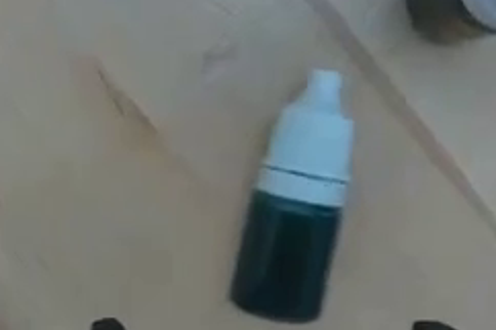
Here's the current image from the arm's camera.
[request] Before I do anything, I need to know how wide the small whitish bottle at (x=294, y=220) is. Use cm. Digits only.
[reply] 1.8
[request] Figure out the length of the small whitish bottle at (x=294, y=220). Use cm. Digits only.
[reply] 5.2
[request] How far does the small whitish bottle at (x=294, y=220) lie from the point of view of this shot? Use cm. Digits only.
[reply] 13.1
